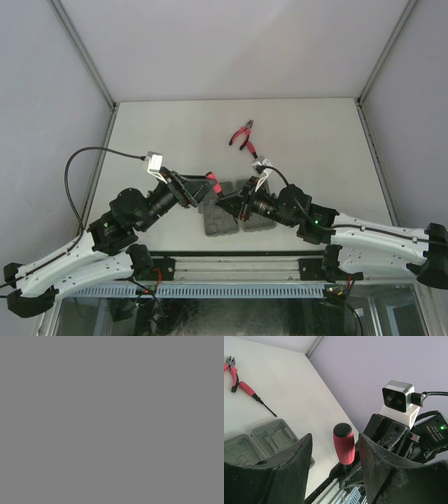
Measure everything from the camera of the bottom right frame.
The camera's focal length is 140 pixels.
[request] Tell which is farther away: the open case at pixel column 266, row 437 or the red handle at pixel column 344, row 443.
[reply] That's the open case.
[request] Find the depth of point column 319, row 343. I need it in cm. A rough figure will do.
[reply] It's about 89 cm away.
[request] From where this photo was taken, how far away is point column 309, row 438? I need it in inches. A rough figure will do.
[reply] I'd estimate 5 in.
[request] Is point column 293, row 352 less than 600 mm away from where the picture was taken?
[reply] no
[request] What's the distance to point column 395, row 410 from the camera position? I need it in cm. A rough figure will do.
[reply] It's 22 cm away.
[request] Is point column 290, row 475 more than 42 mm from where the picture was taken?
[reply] yes
